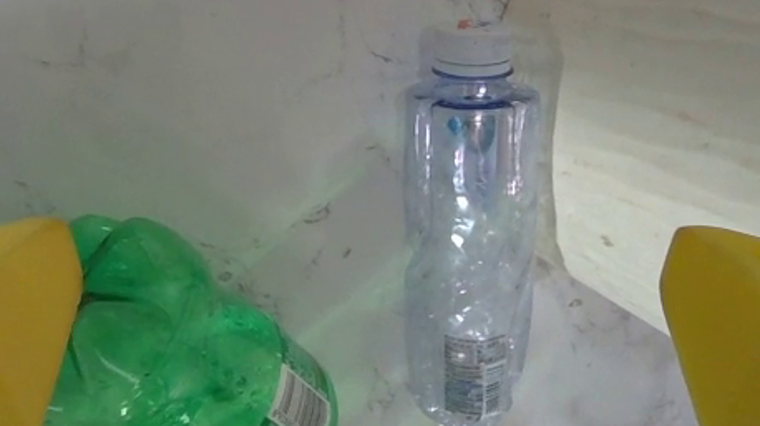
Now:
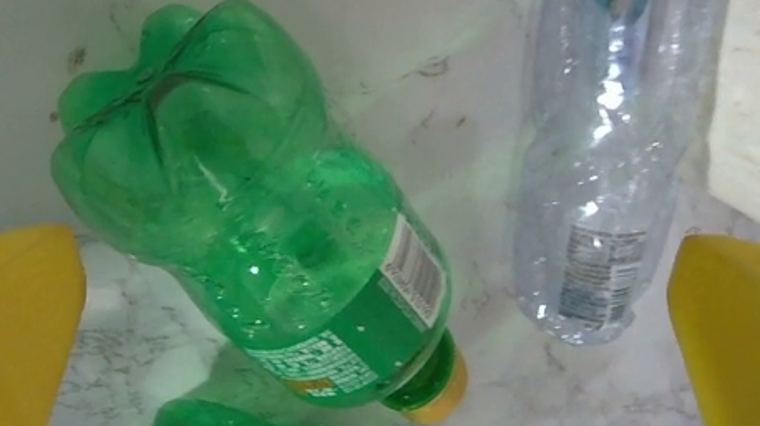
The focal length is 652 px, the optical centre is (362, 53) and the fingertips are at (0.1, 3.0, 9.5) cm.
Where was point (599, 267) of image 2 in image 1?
[471, 368]
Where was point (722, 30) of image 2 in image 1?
[551, 157]
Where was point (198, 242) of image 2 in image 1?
[118, 425]
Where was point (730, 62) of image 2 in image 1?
[560, 183]
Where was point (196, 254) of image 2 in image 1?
out of view
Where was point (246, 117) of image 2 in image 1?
[145, 321]
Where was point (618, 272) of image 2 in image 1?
[487, 370]
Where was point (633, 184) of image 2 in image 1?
[490, 296]
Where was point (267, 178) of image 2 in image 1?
[169, 362]
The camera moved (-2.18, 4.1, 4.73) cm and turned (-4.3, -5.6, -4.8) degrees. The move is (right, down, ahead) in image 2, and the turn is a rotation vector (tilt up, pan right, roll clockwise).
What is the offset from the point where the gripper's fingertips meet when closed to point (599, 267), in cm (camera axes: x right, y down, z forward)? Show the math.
Match in image 1: (471, 368)
Lens distortion: small
With the camera's turn undone = (471, 368) rotated by (4.3, 5.6, 4.8) degrees = (508, 325)
Shift in x = 508 - 599 = -91 px
Pixels from centre = 508 - 362 = 146 px
Depth = (focal length * move right - pixels from centre * move ahead) / shift = (652 * (-2.18) - 146 * 4.73) / (-91) = (-1421.36 - 690.58) / (-91) = -2111.94 / (-91) = 23.2 cm
Right of the camera = (x - centre x) * depth / focal length = (599 - 362) * 23.2 / 652 = 8.4 cm
Down from the camera = (y - centre y) * depth / focal length = (267 - 53) * 23.2 / 652 = 7.6 cm
Offset = (right, down, depth) - fingertips = (8.4, 7.6, 23.2) - (0.1, 3.0, 9.5) = (8.3, 4.6, 13.7) cm
Would closing now pinch that exact spot? no
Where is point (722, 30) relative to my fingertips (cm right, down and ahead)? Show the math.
Match in image 1: (551, 157)
Lens distortion: small
With the camera's turn undone = (551, 157) rotated by (4.3, 5.6, 4.8) degrees = (612, 128)
Shift in x = 612 - 722 = -110 px
Pixels from centre = 612 - 362 = 250 px
Depth = (focal length * move right - pixels from centre * move ahead) / shift = (652 * (-2.18) - 250 * 4.73) / (-110) = (-1421.36 - 1182.5) / (-110) = -2603.86 / (-110) = 23.7 cm
Right of the camera: about 13.3 cm
Down from the camera: about -0.8 cm
Offset = (right, down, depth) - fingertips = (13.3, -0.8, 23.7) - (0.1, 3.0, 9.5) = (13.2, -3.8, 14.2) cm
Would closing now pinch that exact spot? no
